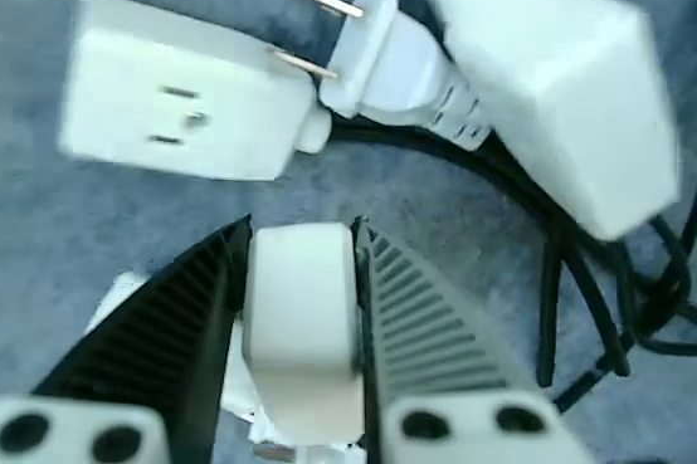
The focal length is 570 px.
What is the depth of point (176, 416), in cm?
8.0
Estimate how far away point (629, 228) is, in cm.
11.1
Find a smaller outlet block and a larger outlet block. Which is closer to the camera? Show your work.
Smaller outlet block: at (176, 99), depth ≈ 11.0 cm
Larger outlet block: at (546, 37), depth ≈ 8.7 cm
Comparison: 8.7 < 11.0
Closer to the camera: larger outlet block
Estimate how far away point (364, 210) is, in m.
0.16
